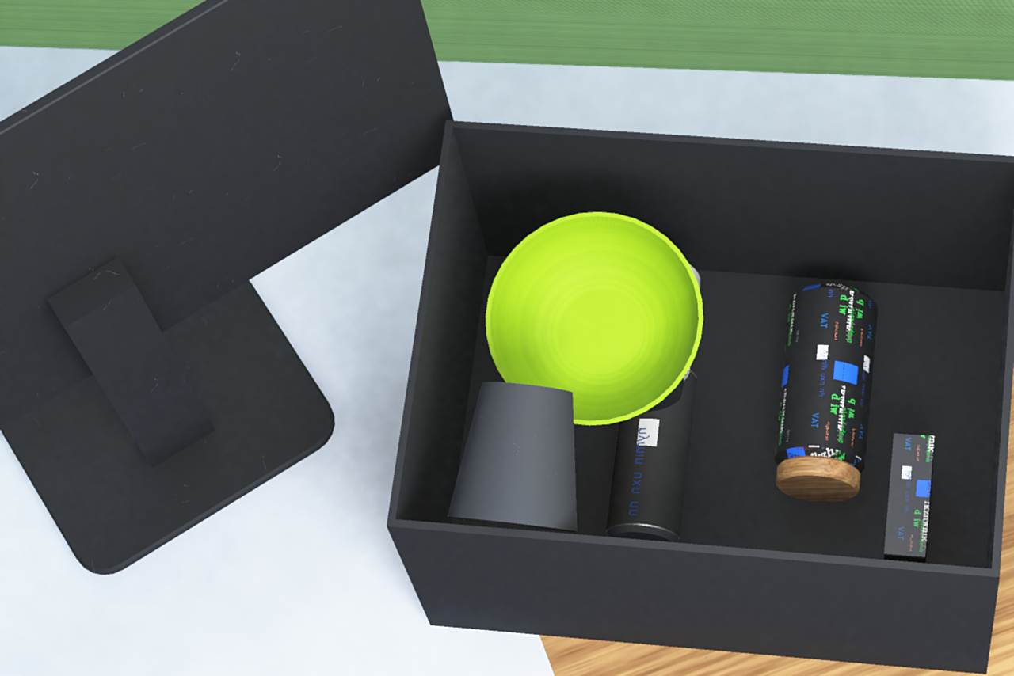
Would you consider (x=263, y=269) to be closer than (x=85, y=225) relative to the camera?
No

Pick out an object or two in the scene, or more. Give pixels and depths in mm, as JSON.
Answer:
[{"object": "cup", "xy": [519, 459], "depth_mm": 1969}, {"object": "monitor", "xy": [179, 229], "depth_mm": 2027}]

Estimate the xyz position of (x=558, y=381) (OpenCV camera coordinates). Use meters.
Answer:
(0.036, 0.030, 2.085)

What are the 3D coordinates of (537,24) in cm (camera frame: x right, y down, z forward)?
(2.7, -27.7, 264.9)

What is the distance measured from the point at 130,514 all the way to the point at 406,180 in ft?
1.080

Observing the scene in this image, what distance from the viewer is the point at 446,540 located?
198.8cm

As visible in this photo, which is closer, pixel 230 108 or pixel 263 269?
pixel 230 108

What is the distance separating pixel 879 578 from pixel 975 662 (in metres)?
0.183

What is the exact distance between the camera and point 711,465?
86.58 inches

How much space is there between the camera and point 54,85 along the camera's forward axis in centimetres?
238.7

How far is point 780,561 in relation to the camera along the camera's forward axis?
6.375 ft

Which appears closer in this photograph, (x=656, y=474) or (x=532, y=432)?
(x=532, y=432)

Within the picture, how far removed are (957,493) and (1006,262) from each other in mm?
172

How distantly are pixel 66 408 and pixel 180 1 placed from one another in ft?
1.771

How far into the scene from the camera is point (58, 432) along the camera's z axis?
2.259m

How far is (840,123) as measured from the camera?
2299 millimetres

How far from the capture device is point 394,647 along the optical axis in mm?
2175

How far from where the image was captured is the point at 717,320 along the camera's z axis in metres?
2.243
